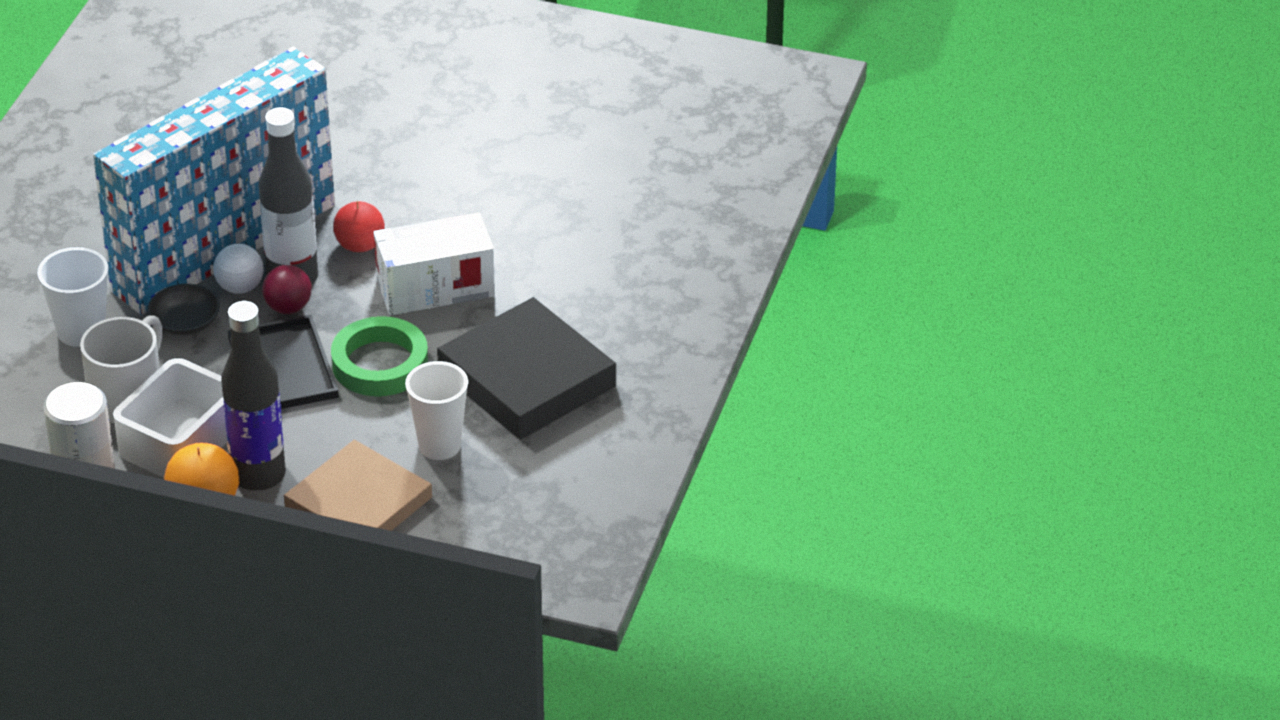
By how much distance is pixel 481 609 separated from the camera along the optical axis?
3.246 metres

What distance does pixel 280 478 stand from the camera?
12.470ft

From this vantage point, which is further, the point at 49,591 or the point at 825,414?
the point at 825,414

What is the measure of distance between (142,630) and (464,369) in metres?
0.608

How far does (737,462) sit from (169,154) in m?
1.477

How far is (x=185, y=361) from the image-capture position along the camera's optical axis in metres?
3.863

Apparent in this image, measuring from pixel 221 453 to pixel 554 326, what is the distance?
42.6 cm

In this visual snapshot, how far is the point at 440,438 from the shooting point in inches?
149.76

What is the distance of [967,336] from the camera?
5378 millimetres

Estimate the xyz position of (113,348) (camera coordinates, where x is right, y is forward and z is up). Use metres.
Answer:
(-0.585, 3.900, 0.013)

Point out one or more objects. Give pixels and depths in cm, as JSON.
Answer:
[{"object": "ball", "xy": [238, 268], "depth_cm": 399.7}]

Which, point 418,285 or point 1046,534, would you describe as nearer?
point 418,285

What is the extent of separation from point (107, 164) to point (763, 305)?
2.503 feet

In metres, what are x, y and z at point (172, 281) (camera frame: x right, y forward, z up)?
(-0.534, 4.015, 0.090)

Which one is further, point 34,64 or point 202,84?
point 34,64

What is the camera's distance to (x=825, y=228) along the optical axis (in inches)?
218.79

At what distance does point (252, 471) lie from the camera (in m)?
3.774

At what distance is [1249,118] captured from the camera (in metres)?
5.787
